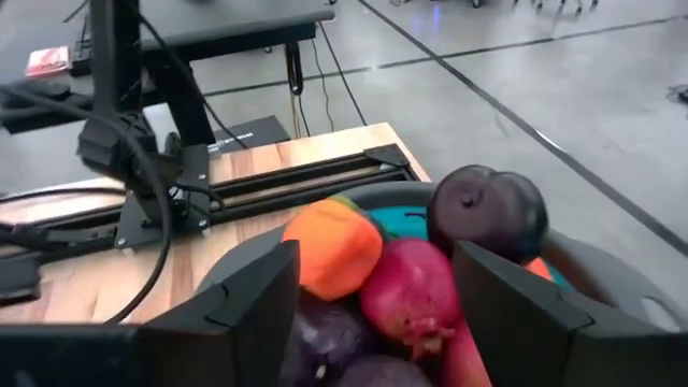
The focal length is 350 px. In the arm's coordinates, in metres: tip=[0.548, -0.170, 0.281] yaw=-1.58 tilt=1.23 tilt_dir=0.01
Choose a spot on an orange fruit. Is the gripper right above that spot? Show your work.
Orange fruit: pixel (333, 258)
Going straight down, the gripper lands at: (376, 324)
Offset right in the picture ≈ -0.015 m
Offset up in the picture ≈ 0.013 m
Picture right, in the arm's axes = (cos(yaw), sin(yaw)) = (cos(-1.58), sin(-1.58)) = (-0.009, -1.000)
Picture up, in the arm's axes = (-sin(yaw), cos(yaw)) = (1.000, -0.009)
Move = offset right × picture right + offset up × picture up = -0.015 × (-0.009, -1.000) + 0.013 × (1.000, -0.009) = (0.013, 0.015) m
Target = tip + move = (0.548, -0.170) + (0.013, 0.015) = (0.561, -0.155) m
Length of the move = √(0.013² + 0.015²) = 0.01985 m
Lined up (within 0.02 m)? 0.01985 < 0.02, so yes
